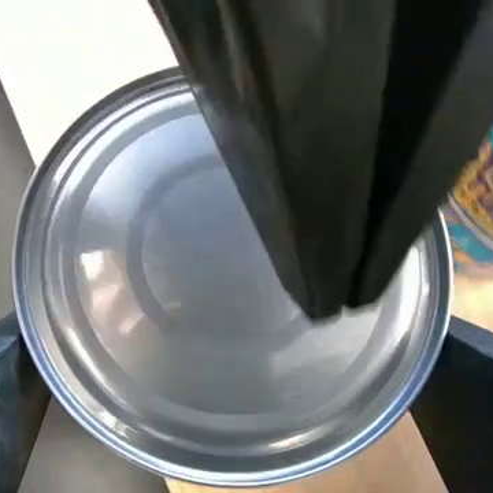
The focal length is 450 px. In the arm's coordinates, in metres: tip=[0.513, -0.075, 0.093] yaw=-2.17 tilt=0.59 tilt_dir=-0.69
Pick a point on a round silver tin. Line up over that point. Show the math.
Round silver tin: at (236, 395)
Spot straight below the gripper: (232, 322)
Offset right in the picture ≈ -0.001 m
Offset up in the picture ≈ -0.016 m
Picture right, in the arm's axes = (cos(yaw), sin(yaw)) = (cos(-2.17), sin(-2.17)) = (-0.564, -0.826)
Picture up, in the arm's axes = (-sin(yaw), cos(yaw)) = (0.826, -0.564)
Move = offset right × picture right + offset up × picture up = -0.001 × (-0.564, -0.826) + (-0.016) × (0.826, -0.564) = (-0.013, 0.010) m
Target = tip + move = (0.513, -0.075) + (-0.013, 0.010) = (0.500, -0.065) m
Distance to move = √((-0.013)² + 0.010²) = 0.016 m
Lined up already (within 0.02 m)? 0.016 < 0.02, so yes
